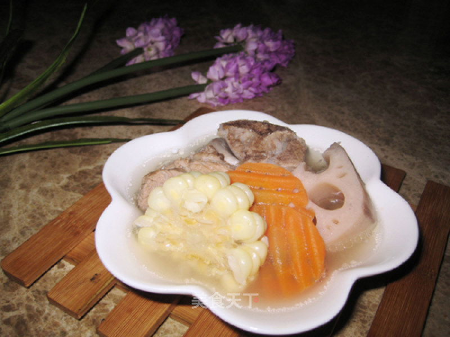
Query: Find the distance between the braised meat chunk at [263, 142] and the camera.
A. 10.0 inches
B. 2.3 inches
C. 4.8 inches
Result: A
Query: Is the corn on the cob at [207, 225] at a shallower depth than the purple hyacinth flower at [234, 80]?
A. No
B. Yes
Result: B
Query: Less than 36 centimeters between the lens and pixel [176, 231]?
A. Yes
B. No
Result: A
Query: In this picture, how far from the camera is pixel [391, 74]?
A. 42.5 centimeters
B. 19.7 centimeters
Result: A
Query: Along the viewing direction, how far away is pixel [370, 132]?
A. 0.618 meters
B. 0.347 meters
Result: B
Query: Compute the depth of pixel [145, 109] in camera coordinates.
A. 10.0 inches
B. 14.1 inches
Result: B
